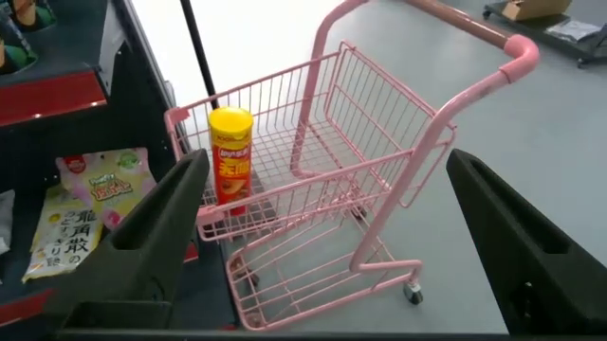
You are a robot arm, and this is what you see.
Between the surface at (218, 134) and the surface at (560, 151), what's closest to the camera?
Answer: The surface at (218, 134)
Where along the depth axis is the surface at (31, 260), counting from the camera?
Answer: Around 65.3 centimeters
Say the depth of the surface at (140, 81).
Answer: Around 68.4 centimeters
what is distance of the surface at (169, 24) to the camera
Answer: Around 249.8 centimeters
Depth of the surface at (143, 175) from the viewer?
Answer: Around 62.2 centimeters
